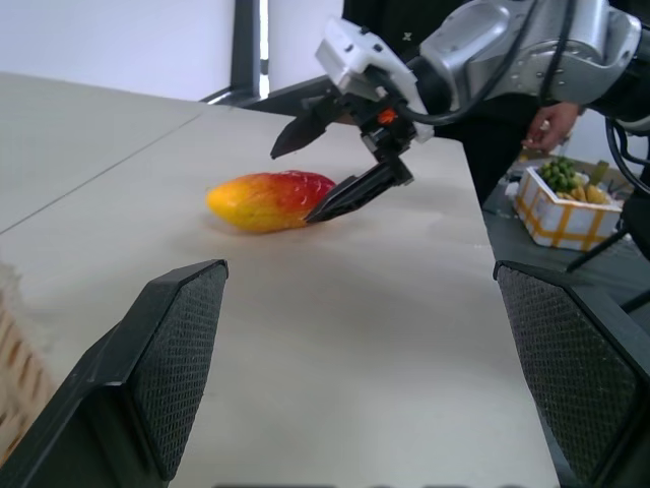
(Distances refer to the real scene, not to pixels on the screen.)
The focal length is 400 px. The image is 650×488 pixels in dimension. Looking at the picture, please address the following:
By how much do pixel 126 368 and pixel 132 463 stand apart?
0.053 feet

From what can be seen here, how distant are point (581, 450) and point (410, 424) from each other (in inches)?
5.82

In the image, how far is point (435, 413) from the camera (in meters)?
0.212

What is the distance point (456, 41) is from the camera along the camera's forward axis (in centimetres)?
28.1

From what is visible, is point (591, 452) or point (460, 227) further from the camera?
point (460, 227)

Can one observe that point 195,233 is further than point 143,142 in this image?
No

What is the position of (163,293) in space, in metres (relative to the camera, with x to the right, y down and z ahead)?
(-0.030, 0.009, 0.074)

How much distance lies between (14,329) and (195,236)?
0.669 ft

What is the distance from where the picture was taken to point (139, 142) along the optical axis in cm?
49.7

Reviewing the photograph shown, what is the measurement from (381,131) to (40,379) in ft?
0.770

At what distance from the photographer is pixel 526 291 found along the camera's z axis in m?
0.089

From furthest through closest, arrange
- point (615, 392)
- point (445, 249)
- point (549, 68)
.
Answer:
point (445, 249) > point (549, 68) > point (615, 392)

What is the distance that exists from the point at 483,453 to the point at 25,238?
0.347 metres

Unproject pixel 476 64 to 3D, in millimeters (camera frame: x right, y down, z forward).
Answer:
(104, -124, 274)

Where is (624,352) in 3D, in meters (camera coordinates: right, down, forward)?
(0.046, 0.016, 0.061)

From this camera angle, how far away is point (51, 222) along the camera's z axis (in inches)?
13.00

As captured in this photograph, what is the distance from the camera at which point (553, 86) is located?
0.901 ft

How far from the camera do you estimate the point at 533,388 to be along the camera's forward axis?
0.277 feet

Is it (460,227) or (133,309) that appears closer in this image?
(133,309)

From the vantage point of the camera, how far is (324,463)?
184mm

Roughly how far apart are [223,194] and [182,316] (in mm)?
260

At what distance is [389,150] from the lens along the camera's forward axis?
11.48 inches

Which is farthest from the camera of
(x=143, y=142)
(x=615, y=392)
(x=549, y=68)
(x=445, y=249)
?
(x=143, y=142)
